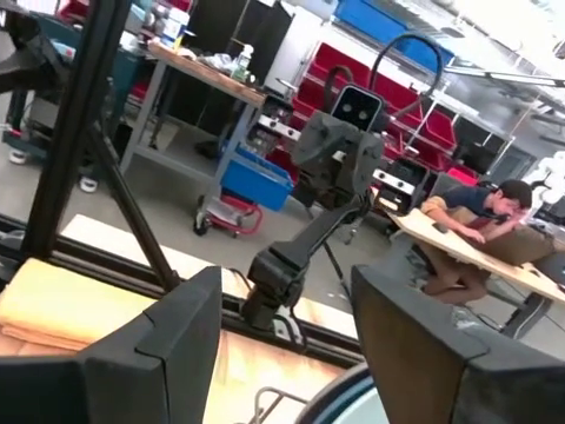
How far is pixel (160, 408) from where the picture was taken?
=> Looks like 2 inches.
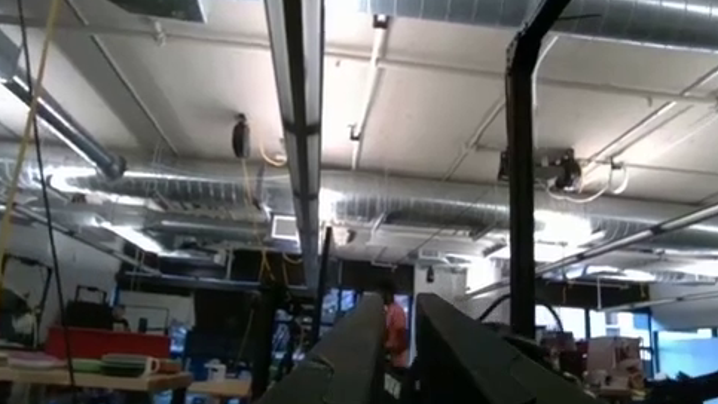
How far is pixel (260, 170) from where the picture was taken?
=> Looks like 187 inches.
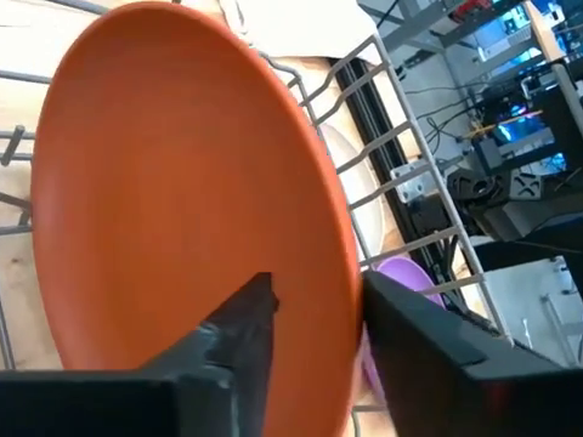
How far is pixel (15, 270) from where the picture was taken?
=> Looks like 9 inches.
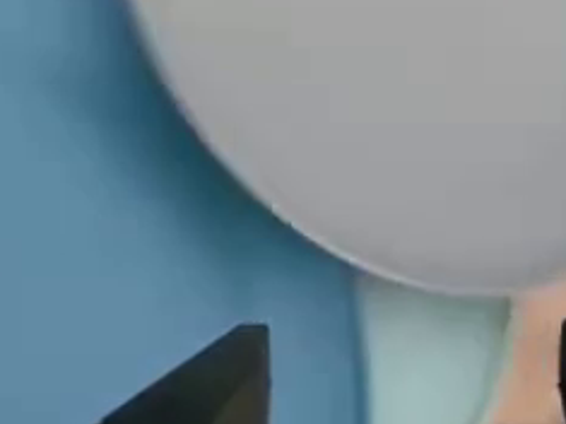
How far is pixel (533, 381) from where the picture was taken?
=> Looks like 13 inches.
